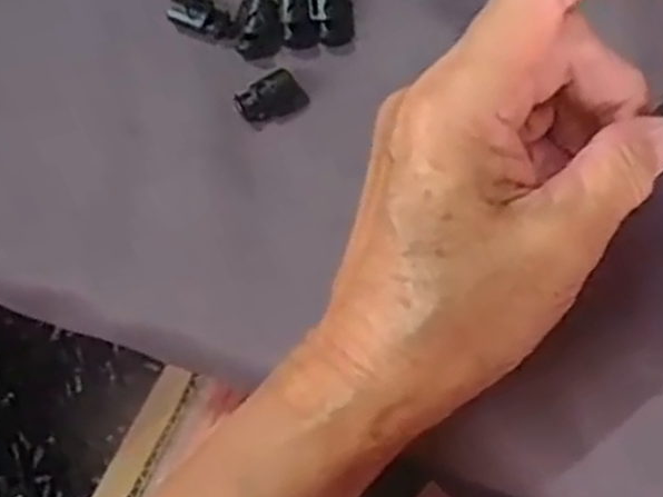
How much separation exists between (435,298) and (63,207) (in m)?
0.146

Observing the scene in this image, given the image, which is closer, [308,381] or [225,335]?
[308,381]

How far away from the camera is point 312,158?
0.953 ft

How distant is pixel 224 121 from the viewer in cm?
29.5

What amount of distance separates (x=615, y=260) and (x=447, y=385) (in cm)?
8.7

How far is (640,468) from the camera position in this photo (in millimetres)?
260

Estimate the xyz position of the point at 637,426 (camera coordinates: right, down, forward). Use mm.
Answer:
(94, 54, 262)

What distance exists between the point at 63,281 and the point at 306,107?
0.100 meters

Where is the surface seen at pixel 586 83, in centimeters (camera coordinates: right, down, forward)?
(7.1, -4.6, 24.0)

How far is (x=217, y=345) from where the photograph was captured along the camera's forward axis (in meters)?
0.284

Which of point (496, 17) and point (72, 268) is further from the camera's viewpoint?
point (72, 268)

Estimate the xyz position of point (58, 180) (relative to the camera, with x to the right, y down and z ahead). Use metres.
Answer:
(-0.093, -0.023, 0.300)

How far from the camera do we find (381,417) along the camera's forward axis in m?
0.220

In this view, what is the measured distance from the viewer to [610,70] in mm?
241

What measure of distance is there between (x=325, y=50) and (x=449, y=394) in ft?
0.440

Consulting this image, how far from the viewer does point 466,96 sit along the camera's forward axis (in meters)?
0.214

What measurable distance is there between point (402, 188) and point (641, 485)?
0.403 ft

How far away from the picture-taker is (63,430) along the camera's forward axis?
2.477 feet

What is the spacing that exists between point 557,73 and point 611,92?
0.058 feet

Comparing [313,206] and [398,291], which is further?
[313,206]

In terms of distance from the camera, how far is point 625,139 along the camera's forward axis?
0.760 ft
